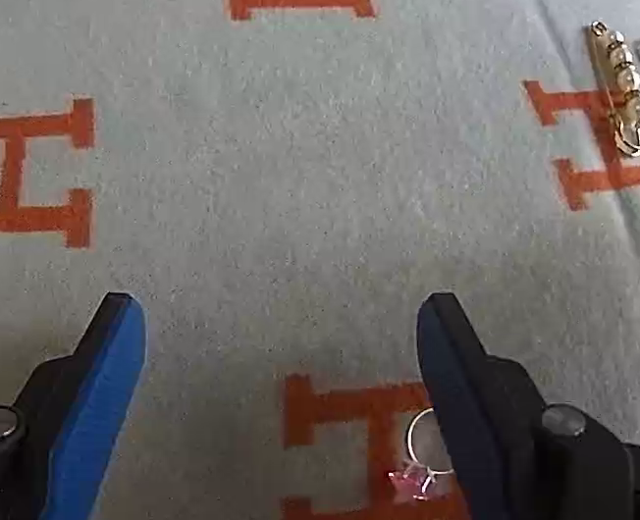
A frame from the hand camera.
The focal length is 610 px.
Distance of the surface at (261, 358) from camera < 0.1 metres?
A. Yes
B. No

B

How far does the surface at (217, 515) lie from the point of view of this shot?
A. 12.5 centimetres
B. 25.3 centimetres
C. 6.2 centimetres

A

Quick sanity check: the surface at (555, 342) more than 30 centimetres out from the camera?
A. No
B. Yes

A

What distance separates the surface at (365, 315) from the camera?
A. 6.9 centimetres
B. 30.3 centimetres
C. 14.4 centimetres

C

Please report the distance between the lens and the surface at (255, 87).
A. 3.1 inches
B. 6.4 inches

B

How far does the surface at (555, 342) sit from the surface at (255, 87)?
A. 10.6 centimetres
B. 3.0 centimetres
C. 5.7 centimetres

A

